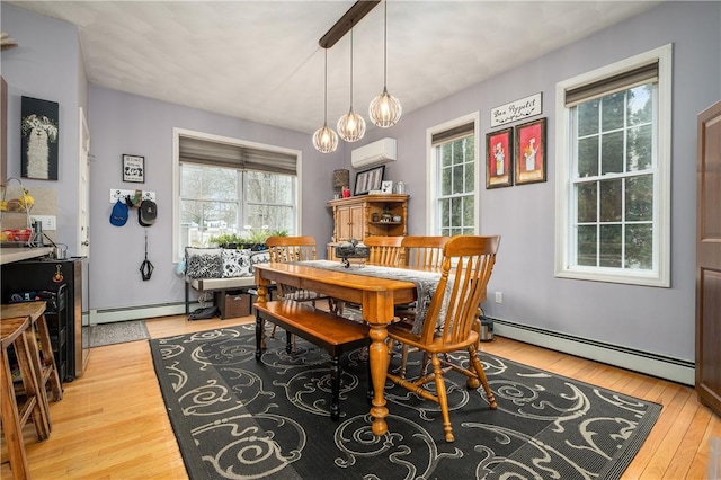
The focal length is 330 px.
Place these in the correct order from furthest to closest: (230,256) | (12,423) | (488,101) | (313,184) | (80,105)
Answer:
(313,184)
(230,256)
(488,101)
(80,105)
(12,423)

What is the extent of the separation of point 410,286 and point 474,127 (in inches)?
110

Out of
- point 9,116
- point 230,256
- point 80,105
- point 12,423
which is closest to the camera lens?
point 12,423

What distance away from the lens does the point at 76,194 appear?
9.52 feet

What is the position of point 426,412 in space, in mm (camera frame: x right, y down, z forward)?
(386, 1013, 1949)

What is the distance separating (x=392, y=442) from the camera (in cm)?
167

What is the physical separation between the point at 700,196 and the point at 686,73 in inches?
38.5

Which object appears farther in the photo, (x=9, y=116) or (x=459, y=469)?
(x=9, y=116)

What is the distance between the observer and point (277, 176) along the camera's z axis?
5449mm

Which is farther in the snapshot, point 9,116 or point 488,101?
point 488,101

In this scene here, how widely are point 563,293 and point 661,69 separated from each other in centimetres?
193

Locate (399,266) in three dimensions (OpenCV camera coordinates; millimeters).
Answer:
(346, 236, 2963)

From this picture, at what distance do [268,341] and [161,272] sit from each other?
7.00ft

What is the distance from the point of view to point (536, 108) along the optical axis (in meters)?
3.33

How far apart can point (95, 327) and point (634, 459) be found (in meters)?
4.90

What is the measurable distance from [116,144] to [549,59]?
4.93 m

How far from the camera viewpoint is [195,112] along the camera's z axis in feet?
15.1

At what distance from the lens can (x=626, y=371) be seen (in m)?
2.68

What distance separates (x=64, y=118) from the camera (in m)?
2.85

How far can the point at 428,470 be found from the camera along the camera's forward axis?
4.84 ft

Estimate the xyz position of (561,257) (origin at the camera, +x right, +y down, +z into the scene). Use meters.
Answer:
(1.90, 0.16, 3.14)

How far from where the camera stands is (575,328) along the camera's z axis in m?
3.02

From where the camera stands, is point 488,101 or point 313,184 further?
point 313,184
